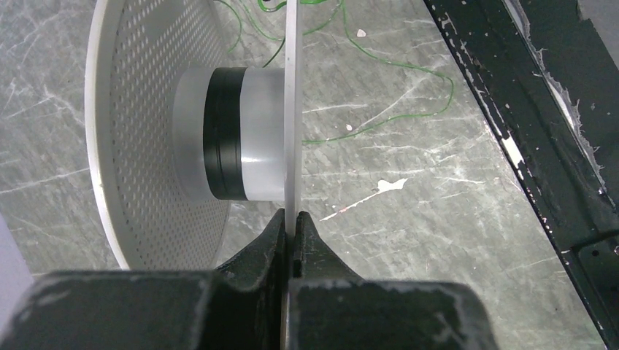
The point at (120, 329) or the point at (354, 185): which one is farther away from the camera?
It's the point at (354, 185).
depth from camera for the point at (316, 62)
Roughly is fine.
I'd estimate 373 millimetres.
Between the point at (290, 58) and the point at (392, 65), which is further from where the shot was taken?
The point at (392, 65) is further.
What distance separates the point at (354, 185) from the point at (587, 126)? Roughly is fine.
Close to 242 millimetres.
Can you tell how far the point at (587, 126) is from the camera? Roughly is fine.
I'd say 313 millimetres.
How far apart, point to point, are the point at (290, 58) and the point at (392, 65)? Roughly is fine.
Close to 277 millimetres.
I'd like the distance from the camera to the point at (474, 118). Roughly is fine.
I'd say 340 millimetres.
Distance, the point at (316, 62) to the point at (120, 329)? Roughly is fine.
About 375 millimetres, straight-line.
